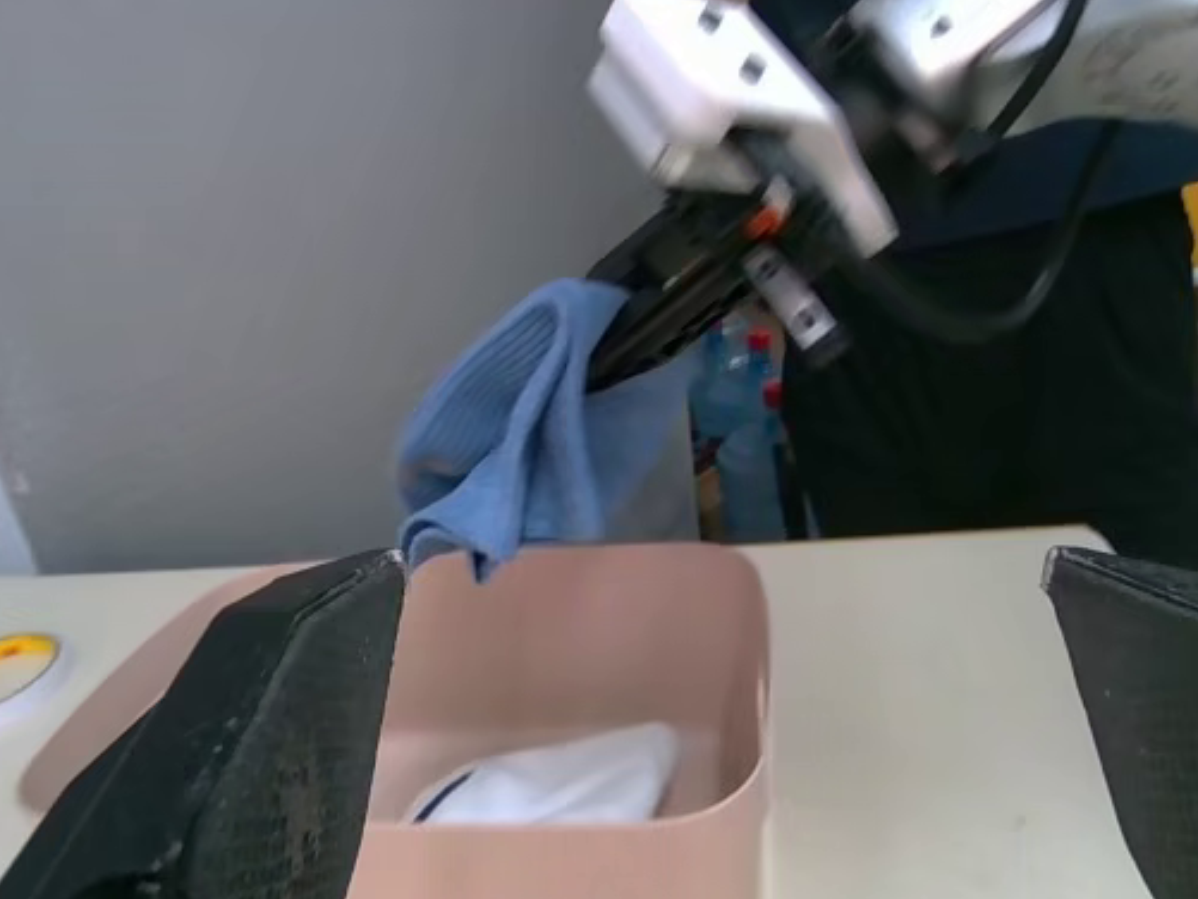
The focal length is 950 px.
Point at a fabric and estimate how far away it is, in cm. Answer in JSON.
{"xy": [512, 457], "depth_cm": 28.2}
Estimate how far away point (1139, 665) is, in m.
0.084
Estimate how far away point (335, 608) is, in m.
0.079
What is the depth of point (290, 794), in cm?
6.9
